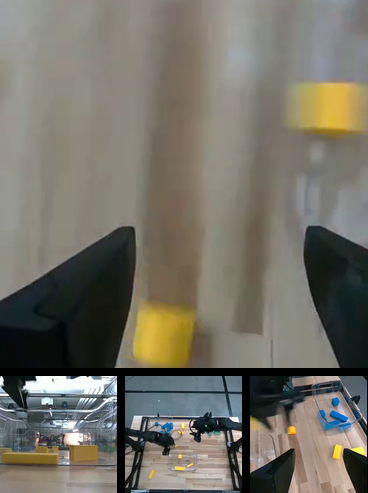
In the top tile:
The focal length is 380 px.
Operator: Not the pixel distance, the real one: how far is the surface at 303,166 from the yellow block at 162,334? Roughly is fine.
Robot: ~144 mm
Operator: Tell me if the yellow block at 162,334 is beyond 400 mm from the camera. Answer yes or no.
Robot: no
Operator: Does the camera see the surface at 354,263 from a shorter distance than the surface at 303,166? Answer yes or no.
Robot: yes
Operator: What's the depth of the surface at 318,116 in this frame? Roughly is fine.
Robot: ~245 mm
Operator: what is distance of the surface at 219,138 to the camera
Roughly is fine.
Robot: ~263 mm
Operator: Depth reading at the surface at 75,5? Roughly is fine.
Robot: ~278 mm
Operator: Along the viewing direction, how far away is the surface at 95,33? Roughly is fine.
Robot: ~275 mm
